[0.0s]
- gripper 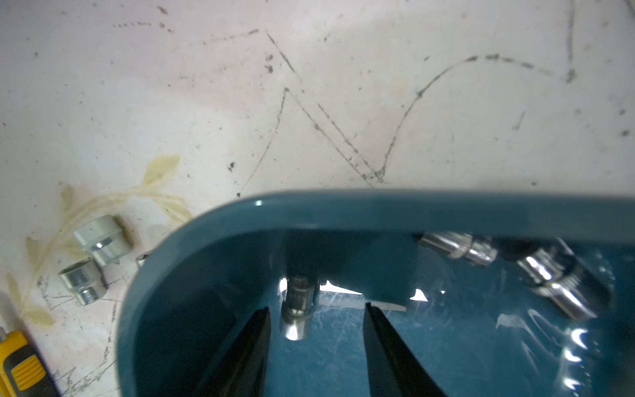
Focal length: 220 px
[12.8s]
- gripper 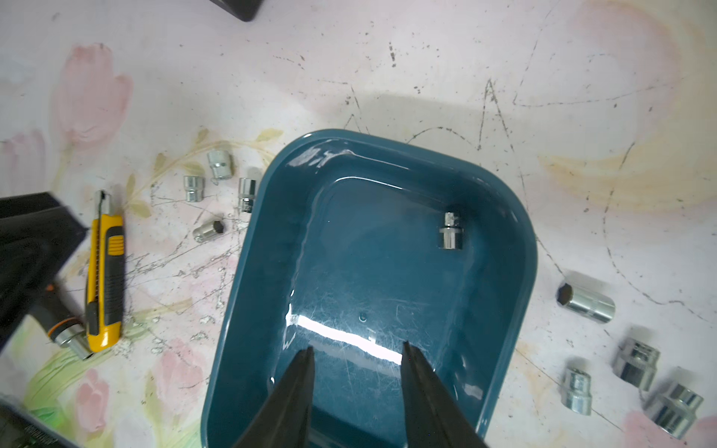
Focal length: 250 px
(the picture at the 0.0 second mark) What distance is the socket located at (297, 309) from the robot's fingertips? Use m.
0.020 meters
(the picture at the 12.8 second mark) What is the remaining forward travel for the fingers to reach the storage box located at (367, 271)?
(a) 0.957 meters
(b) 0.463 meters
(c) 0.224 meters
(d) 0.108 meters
d
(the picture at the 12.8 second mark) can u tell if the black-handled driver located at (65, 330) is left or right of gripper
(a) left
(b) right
a
